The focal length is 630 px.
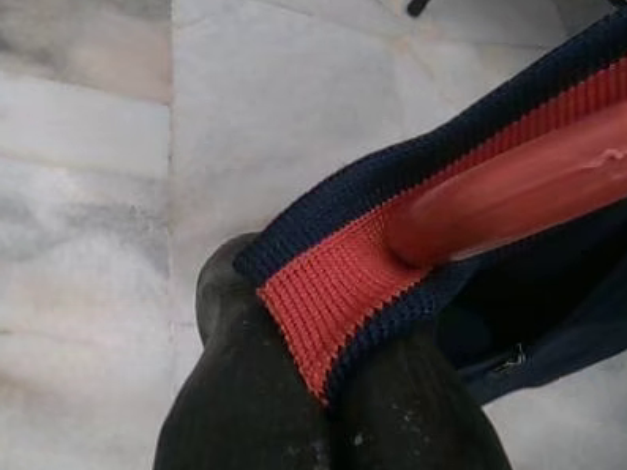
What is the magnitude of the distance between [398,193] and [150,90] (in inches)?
29.96

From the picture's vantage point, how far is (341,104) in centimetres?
85.2

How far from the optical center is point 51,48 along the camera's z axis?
771mm

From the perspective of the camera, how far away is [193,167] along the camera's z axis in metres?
0.761

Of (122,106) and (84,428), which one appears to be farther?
(122,106)

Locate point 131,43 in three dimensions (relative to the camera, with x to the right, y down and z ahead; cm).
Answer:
(-23.4, -24.8, 80.5)

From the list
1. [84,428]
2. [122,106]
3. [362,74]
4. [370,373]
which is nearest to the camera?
[370,373]

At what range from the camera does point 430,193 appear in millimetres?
70

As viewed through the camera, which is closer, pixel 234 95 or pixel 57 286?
pixel 57 286

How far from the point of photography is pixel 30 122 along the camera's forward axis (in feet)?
2.377

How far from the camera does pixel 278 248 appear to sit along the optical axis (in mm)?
72

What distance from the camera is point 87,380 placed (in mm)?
645

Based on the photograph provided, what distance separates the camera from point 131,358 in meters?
0.663

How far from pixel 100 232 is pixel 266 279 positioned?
67.1 centimetres

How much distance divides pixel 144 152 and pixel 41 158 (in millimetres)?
118

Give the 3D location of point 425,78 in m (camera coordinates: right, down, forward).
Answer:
(0.154, -0.218, 0.904)

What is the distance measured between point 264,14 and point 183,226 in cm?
33.8

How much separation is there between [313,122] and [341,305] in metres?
0.783

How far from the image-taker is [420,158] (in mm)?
78

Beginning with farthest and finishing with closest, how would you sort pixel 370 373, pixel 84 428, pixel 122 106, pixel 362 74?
pixel 362 74 > pixel 122 106 > pixel 84 428 > pixel 370 373

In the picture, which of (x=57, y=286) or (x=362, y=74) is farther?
(x=362, y=74)

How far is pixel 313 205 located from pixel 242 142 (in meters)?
0.733

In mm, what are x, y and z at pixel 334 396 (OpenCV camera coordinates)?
(2, 15, 61)
